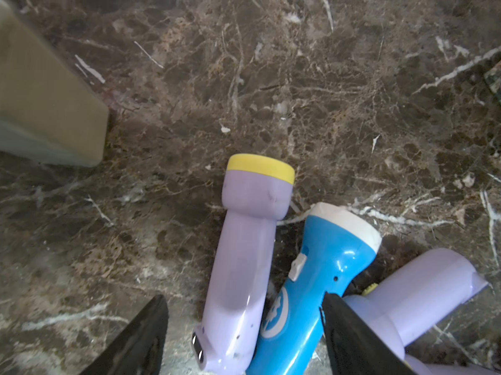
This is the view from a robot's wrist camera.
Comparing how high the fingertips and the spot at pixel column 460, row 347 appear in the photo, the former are higher.
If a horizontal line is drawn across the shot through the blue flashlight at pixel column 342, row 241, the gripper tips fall below it.
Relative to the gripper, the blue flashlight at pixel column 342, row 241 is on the right.
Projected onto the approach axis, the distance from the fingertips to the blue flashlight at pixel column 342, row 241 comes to 0.04 meters.
